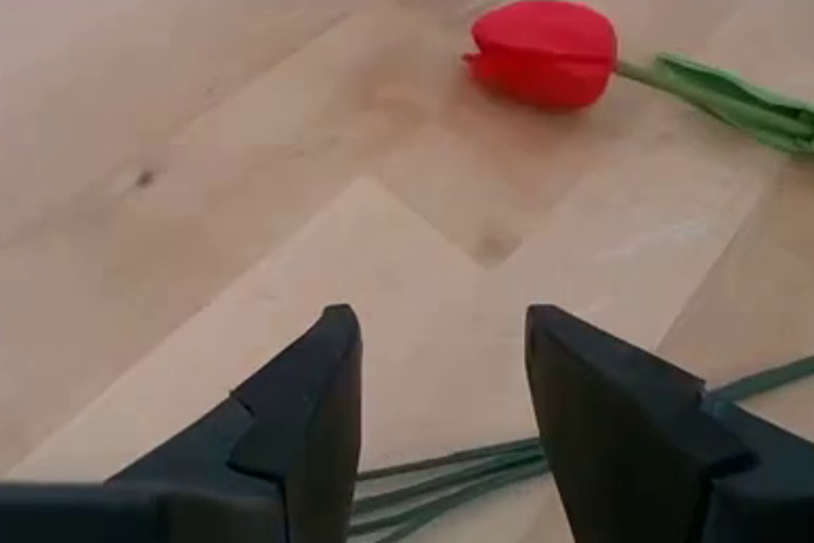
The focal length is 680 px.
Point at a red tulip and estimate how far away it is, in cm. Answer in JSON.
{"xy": [544, 53], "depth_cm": 20.4}
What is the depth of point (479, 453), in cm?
16.6
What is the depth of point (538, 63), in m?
0.206
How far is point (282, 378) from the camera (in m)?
0.077
